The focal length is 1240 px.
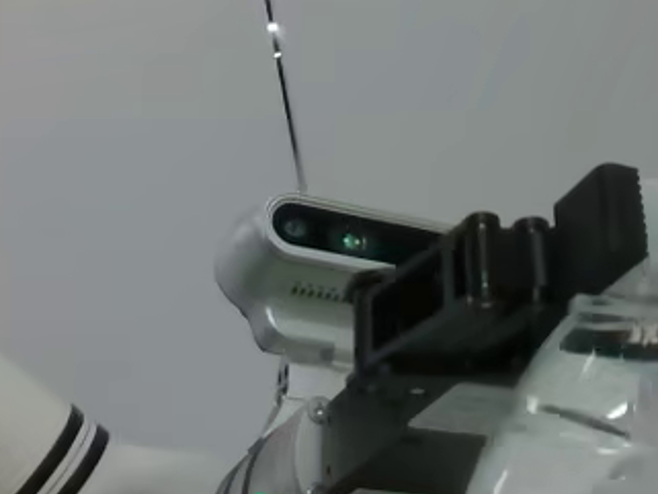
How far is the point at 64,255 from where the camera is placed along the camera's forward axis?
762 mm

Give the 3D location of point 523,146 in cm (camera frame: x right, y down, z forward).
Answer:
(12.7, -6.5, 80.0)

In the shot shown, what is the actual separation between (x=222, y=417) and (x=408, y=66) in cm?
25.0

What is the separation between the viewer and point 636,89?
0.81m

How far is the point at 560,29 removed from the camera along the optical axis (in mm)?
803

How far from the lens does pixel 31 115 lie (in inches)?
29.91

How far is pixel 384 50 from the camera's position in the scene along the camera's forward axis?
79.0 cm

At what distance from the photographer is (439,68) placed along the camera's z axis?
79.4 centimetres

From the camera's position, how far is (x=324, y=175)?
78.5 centimetres

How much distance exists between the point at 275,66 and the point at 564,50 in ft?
0.62

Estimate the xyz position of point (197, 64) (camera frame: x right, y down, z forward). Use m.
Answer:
(-0.081, -0.113, 0.773)

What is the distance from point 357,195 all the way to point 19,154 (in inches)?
8.11

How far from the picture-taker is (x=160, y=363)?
2.525 ft

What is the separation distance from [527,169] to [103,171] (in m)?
0.27

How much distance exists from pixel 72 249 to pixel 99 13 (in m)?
0.14

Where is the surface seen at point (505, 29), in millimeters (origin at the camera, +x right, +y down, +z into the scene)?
(115, -142, 799)

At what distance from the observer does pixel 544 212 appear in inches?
31.52
